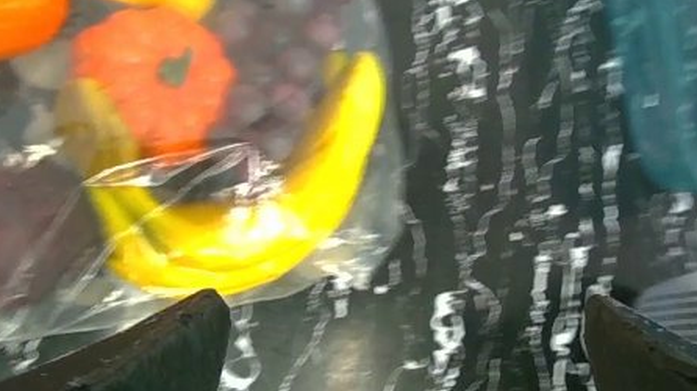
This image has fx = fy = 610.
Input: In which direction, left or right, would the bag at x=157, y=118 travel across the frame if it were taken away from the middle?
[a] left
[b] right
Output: a
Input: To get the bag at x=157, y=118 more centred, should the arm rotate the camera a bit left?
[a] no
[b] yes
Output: b
